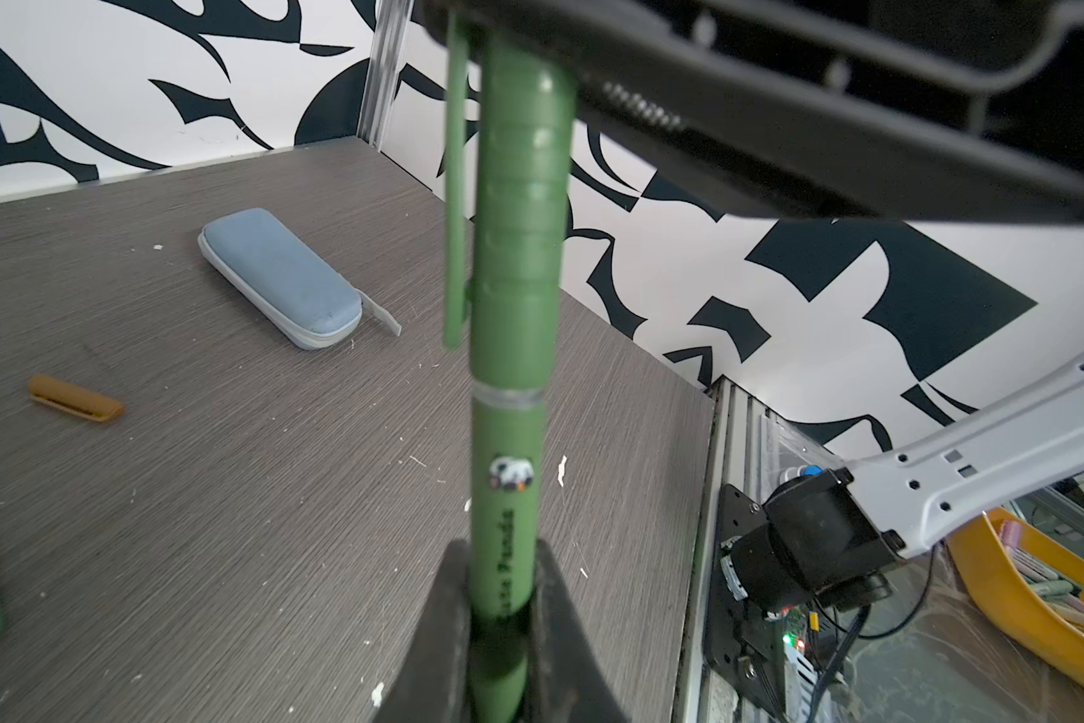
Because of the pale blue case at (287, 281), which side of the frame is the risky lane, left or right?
left
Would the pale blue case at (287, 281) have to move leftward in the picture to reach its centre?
no
